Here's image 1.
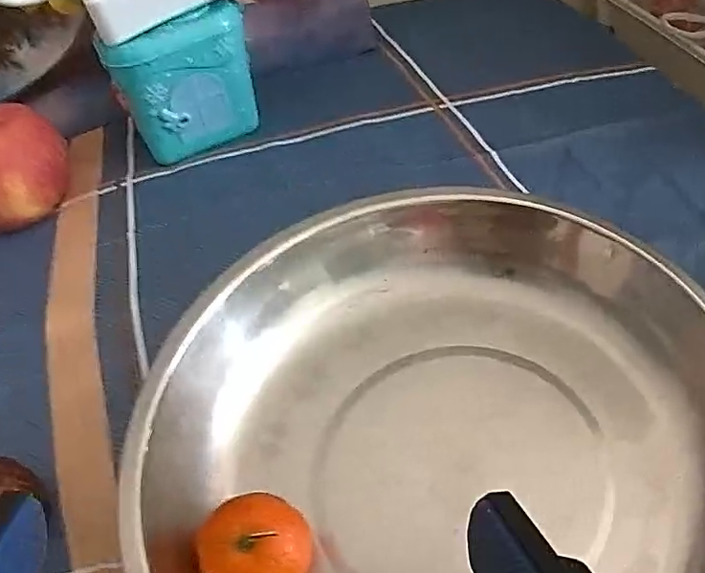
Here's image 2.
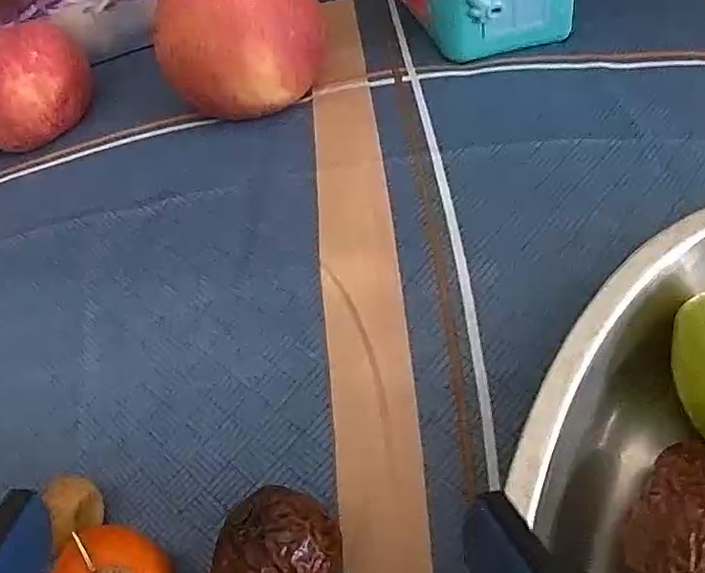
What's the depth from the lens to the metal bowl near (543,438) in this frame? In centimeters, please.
12.9 cm
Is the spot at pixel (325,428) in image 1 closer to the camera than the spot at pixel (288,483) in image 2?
no
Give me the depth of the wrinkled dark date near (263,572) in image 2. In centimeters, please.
12.7 cm
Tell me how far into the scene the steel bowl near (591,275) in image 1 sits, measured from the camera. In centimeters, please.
22.9 cm
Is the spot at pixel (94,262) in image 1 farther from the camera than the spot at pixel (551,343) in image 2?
yes
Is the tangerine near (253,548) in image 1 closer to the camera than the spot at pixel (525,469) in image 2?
no
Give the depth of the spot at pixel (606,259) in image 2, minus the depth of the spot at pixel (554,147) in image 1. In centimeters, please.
-13.4 cm
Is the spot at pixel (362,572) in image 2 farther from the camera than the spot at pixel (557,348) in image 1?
no
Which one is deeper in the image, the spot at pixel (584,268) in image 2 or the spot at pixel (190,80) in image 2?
the spot at pixel (190,80) in image 2
